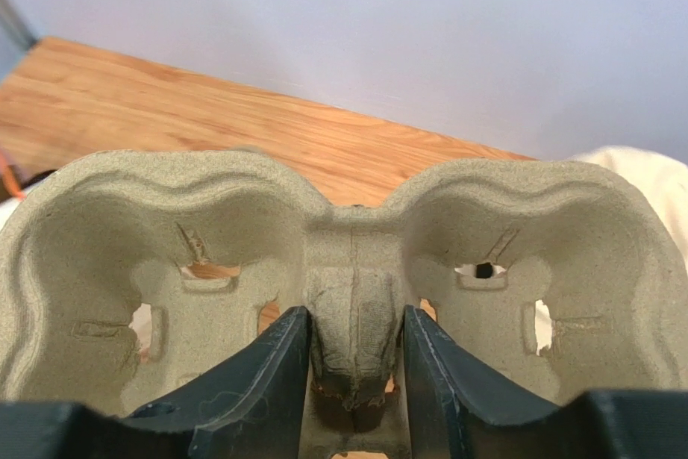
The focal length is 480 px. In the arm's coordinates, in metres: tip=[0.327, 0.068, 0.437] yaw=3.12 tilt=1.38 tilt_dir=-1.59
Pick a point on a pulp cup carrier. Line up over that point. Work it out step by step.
Pulp cup carrier: at (332, 253)
Spot straight below the gripper: (353, 317)
Offset right in the image ≈ -0.005 m
Offset up in the image ≈ 0.013 m
Image right, in the arm's axes = (cos(yaw), sin(yaw)) = (cos(3.12), sin(3.12)) = (-1.000, 0.022)
Image up, in the arm's axes = (-sin(yaw), cos(yaw)) = (-0.022, -1.000)
Move = offset right × image right + offset up × image up = -0.005 × (-1.000, 0.022) + 0.013 × (-0.022, -1.000) = (0.005, -0.013) m
New position = tip + move = (0.327, 0.068) + (0.005, -0.013) = (0.332, 0.055) m
Distance to move = √(0.005² + (-0.013)²) = 0.014 m
Lined up to begin with (within 0.02 m)? 0.014 < 0.02, so yes
